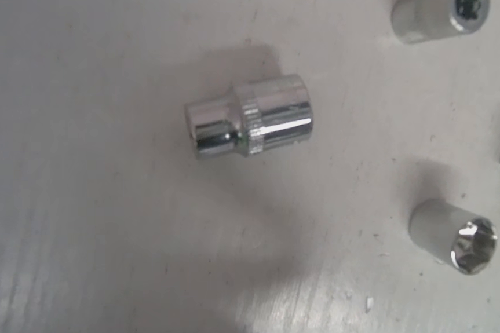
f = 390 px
Operator: If you were moving the short socket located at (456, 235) instead, would you move it left or right, as the camera sees it, to put it dead centre?
Robot: Left
Operator: To tow the short socket toward the nearer side edge of the picture, do you pull it right?
Robot: Yes
